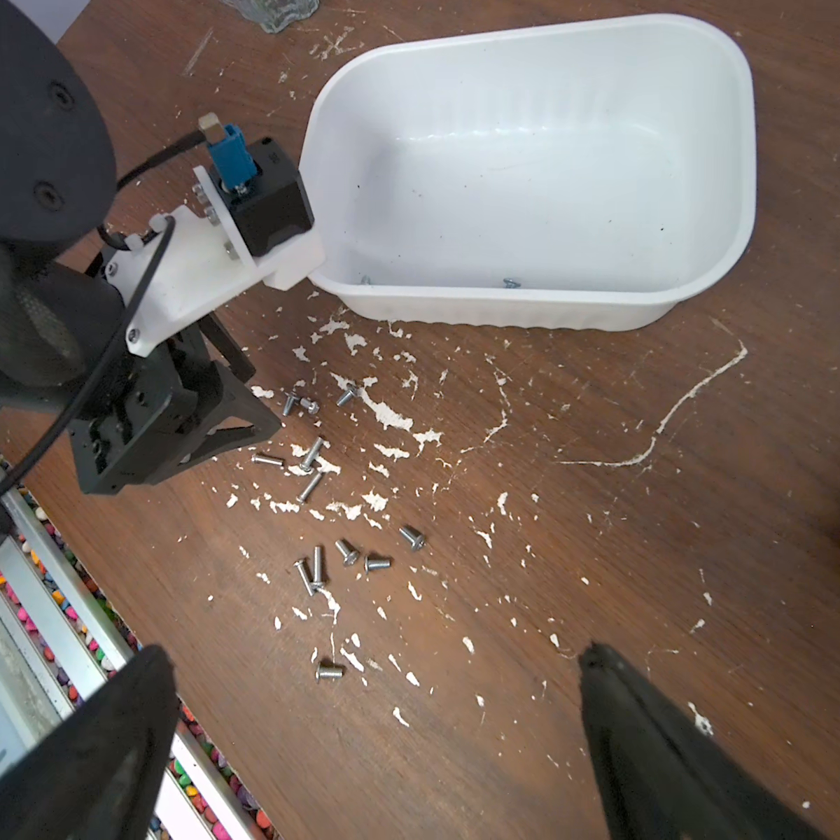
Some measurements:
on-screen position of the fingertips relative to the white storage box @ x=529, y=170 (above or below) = Below.
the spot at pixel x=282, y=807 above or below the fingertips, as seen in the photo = Below.
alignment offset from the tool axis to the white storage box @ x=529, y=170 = 4.2 inches to the right and 3.1 inches up.
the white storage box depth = 12.8 inches.
